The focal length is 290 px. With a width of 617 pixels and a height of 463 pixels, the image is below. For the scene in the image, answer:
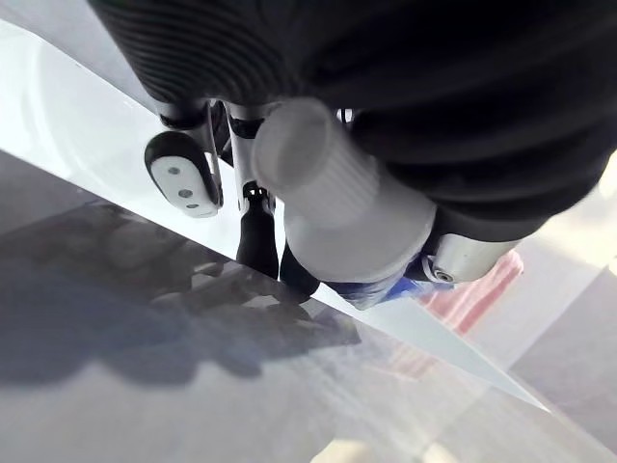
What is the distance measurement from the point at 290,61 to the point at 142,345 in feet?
0.229

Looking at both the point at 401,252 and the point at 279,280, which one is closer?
the point at 401,252

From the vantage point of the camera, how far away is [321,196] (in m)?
0.064

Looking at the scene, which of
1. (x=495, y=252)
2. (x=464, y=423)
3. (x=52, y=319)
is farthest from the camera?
(x=464, y=423)

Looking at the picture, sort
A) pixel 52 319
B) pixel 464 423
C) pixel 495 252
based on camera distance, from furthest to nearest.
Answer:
pixel 464 423
pixel 495 252
pixel 52 319

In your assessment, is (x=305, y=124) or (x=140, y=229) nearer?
(x=305, y=124)

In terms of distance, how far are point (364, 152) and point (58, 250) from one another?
7.5 centimetres

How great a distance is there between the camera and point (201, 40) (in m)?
0.062

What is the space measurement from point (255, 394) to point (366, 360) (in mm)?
56

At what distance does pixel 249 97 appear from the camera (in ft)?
0.262

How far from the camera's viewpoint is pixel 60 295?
0.205 feet

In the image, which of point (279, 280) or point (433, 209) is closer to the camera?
point (433, 209)

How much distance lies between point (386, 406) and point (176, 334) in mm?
80

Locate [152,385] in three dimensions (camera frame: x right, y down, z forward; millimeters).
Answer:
(-34, 30, 61)

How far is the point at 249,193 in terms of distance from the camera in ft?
0.446

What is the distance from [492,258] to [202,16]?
92mm

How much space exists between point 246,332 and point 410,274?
2.30 inches

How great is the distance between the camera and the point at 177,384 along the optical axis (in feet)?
0.210

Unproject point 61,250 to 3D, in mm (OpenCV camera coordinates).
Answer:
(-61, 3, 70)

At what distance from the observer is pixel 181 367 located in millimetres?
67

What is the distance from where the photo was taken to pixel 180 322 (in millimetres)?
73

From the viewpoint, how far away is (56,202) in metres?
0.080

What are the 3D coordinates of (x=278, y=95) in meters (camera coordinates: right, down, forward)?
(-0.010, -0.037, 0.074)
